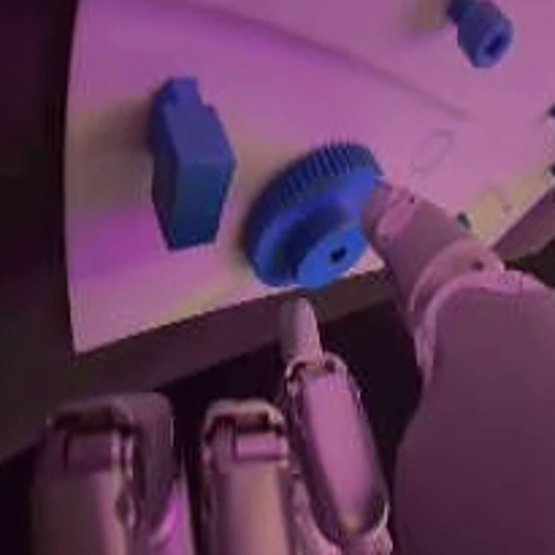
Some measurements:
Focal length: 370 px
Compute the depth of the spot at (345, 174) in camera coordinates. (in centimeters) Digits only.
12.1
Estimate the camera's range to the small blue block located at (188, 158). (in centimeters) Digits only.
6.9
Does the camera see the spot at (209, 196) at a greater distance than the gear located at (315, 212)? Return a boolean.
false
